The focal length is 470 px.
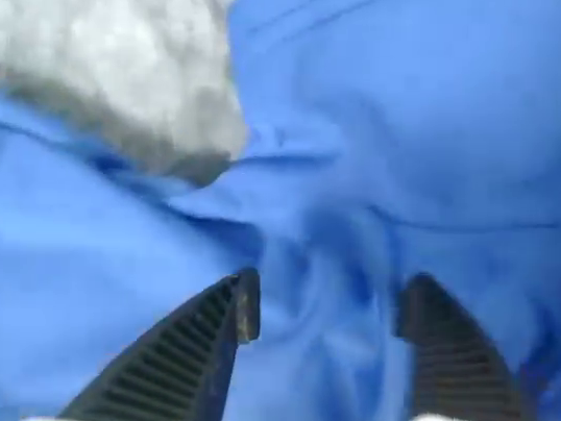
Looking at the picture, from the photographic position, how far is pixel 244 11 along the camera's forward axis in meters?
0.130

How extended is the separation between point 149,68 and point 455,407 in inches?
4.66

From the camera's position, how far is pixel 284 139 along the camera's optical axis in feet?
0.443

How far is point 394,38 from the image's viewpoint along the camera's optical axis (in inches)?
4.91

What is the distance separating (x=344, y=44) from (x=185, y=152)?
6.0 cm

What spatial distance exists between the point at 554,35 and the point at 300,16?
0.228ft

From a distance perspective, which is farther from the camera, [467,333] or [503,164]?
[503,164]

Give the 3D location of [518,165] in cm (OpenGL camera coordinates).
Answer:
(6.9, 1.3, -13.5)

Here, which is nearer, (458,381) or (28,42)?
(458,381)

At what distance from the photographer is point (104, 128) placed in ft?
0.489

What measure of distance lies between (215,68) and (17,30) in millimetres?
58

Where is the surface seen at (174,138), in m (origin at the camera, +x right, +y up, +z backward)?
(-0.033, 0.023, -0.149)

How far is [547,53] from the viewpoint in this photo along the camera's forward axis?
12.6cm

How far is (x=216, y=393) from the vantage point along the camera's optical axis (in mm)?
100

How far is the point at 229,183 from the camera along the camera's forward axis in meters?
0.140

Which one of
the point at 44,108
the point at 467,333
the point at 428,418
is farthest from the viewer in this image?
the point at 44,108

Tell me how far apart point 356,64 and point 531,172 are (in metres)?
0.061

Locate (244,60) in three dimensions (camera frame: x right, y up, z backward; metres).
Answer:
(-0.010, 0.042, -0.133)

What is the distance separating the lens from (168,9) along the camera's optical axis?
0.437ft

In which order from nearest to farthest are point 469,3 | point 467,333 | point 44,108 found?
1. point 467,333
2. point 469,3
3. point 44,108

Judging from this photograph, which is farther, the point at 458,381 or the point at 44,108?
the point at 44,108

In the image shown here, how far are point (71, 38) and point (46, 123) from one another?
0.027 metres

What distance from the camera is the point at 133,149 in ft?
0.496
